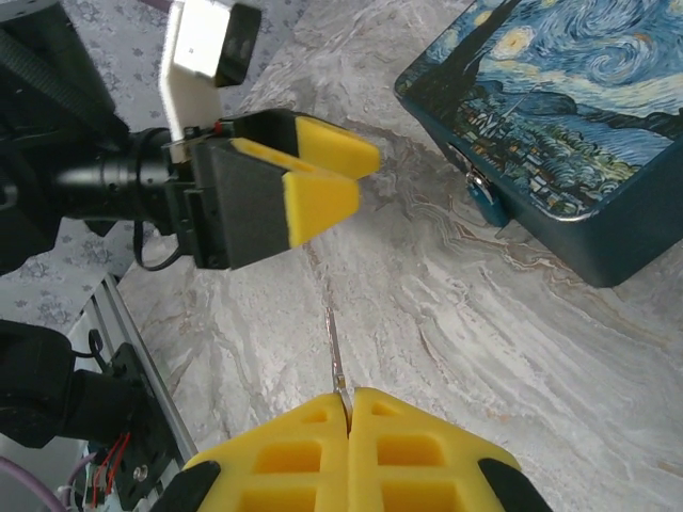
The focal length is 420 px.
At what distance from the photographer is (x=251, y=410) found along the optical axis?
1.094 feet

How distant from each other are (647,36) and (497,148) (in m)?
0.074

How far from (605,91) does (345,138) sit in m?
0.147

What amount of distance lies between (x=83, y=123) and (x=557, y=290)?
0.273m

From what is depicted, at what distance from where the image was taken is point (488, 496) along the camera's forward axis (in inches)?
2.14

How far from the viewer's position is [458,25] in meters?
0.267

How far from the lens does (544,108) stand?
196 millimetres

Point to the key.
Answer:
(335, 357)

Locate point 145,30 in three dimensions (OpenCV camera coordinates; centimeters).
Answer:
(-28.5, -32.7, 59.6)

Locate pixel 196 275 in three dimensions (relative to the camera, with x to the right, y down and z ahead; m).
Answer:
(-0.171, 0.023, 0.487)

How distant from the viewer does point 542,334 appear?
0.224 metres

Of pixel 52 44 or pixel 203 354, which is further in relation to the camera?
pixel 203 354

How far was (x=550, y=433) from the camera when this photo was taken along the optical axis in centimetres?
20.1

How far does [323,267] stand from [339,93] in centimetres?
22.7

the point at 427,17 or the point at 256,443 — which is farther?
the point at 427,17

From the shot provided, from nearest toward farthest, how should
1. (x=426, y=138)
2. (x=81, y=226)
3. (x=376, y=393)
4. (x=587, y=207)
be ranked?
(x=376, y=393), (x=587, y=207), (x=426, y=138), (x=81, y=226)

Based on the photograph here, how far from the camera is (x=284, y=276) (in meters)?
0.384

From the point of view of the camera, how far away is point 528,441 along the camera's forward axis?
0.673ft
